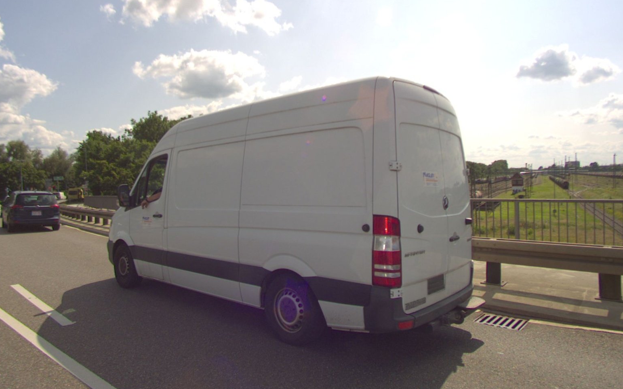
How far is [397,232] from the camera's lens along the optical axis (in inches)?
127

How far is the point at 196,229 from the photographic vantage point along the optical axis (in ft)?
16.0

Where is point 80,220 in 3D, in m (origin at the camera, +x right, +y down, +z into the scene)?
(-12.41, 1.35, 20.93)

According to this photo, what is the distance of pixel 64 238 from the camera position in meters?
14.0

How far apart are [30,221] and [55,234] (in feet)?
3.52

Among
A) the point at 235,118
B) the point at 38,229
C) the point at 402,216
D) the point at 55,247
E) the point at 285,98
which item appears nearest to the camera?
the point at 402,216

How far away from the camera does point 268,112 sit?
4.30 metres

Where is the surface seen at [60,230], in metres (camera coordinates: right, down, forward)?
(-10.37, 1.43, 16.06)

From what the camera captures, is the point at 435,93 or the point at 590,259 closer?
the point at 435,93

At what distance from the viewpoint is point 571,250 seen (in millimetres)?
5119

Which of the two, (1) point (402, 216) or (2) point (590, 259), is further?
(2) point (590, 259)

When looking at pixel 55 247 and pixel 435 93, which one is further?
pixel 55 247

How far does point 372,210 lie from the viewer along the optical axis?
338 cm

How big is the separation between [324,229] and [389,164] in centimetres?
82

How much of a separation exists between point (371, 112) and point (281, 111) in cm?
109

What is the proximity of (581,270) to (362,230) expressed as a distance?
335 centimetres

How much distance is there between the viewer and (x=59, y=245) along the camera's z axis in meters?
11.8

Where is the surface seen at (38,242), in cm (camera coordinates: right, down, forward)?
(-874, 151, 1242)

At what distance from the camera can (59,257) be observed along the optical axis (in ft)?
31.7

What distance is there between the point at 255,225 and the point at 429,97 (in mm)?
2111

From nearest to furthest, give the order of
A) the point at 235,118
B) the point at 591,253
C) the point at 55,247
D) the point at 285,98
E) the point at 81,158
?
the point at 285,98 < the point at 235,118 < the point at 591,253 < the point at 55,247 < the point at 81,158

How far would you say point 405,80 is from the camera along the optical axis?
11.0ft

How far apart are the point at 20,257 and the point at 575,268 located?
11261 mm
